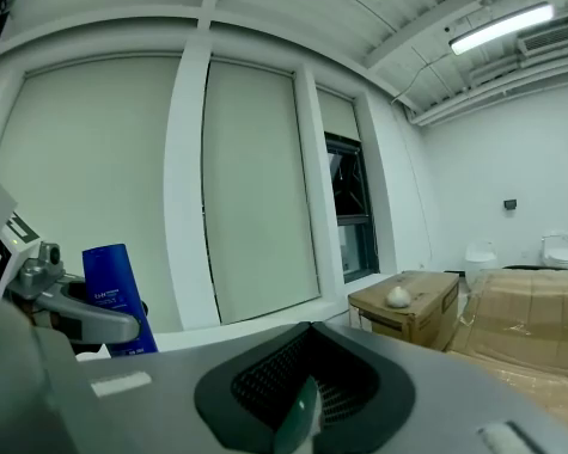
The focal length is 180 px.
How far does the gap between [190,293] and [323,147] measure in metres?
1.299

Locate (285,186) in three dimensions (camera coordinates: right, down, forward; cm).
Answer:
(0.5, -30.0, 135.0)

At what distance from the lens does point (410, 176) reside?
1.808 metres

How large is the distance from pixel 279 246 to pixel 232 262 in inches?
13.16

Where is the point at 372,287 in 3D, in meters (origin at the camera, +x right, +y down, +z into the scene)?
(0.577, 0.401, 1.062)

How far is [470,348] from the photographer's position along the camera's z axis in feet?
1.122

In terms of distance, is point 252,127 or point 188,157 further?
point 252,127

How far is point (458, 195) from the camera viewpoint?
1.786 meters

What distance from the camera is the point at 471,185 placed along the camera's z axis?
5.283ft

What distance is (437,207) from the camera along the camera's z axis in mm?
2020

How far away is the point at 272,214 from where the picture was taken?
1284 mm

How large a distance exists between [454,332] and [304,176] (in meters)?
1.365

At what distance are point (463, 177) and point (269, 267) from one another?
2714 millimetres

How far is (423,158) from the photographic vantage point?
2047 millimetres

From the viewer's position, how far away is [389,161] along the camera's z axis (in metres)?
1.654

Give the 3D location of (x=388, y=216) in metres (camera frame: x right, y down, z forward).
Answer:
(1.001, -0.109, 1.573)

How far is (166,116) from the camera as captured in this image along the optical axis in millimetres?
1039

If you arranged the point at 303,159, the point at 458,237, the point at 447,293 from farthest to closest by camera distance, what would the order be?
the point at 458,237 → the point at 303,159 → the point at 447,293

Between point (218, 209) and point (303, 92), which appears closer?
point (218, 209)

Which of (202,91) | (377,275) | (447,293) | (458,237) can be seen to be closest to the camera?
(447,293)

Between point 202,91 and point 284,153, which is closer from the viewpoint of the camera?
point 202,91

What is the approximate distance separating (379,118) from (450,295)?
1906 mm

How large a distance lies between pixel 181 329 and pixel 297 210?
1.106m
